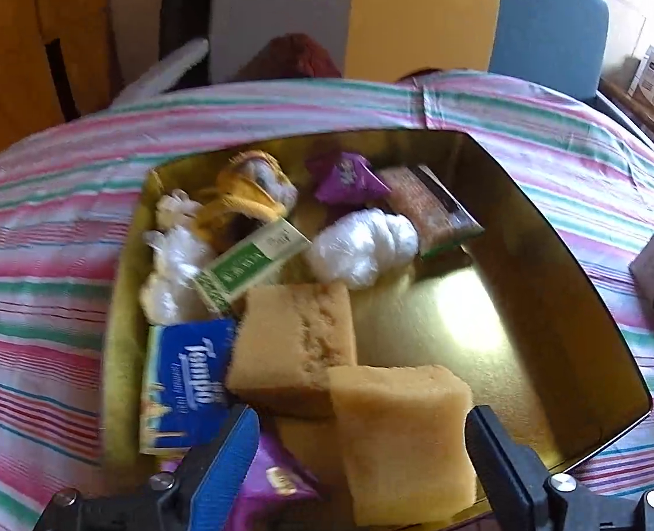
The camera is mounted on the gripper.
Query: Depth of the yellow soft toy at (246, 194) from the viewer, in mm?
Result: Approx. 222 mm.
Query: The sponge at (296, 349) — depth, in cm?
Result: Approx. 17.0 cm.
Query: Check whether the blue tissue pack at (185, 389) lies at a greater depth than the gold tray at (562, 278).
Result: No.
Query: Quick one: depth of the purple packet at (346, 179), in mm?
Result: Approx. 263 mm.
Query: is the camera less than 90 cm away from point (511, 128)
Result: Yes.
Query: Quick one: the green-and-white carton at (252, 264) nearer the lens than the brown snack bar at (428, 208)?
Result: Yes.
